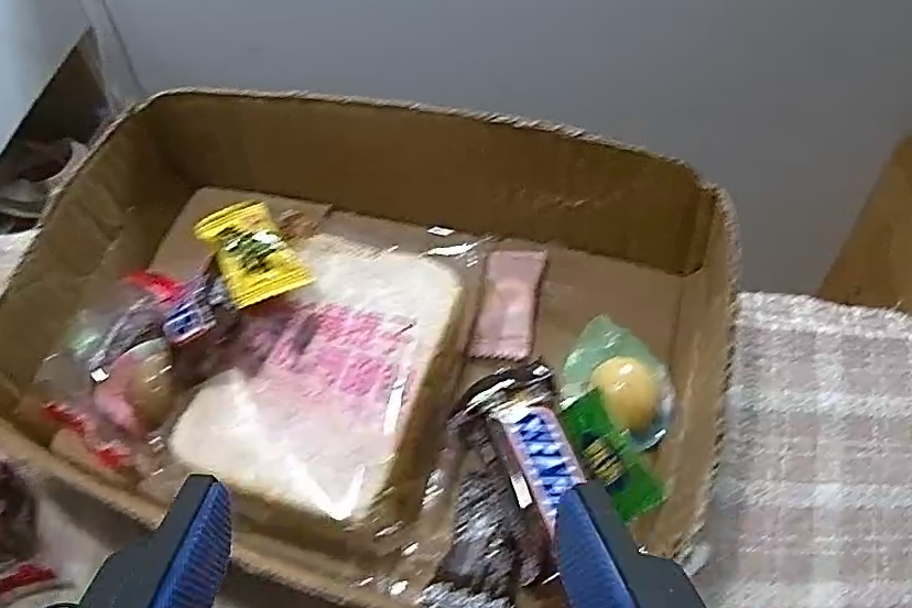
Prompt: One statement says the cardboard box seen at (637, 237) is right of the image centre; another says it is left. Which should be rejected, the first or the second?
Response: the second

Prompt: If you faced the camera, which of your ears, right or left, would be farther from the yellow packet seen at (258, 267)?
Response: left

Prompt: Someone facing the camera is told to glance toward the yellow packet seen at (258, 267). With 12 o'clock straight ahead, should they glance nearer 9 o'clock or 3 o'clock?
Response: 3 o'clock

